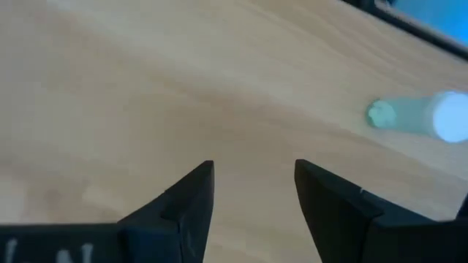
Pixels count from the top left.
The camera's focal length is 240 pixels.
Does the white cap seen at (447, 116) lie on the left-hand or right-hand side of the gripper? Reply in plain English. Right, as far as I can tell.
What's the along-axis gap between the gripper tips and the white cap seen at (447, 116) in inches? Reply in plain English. About 0.9 inches, forward only.
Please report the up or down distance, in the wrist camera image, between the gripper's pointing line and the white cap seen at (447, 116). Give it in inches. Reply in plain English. Shift 0.8 inches up to line up.
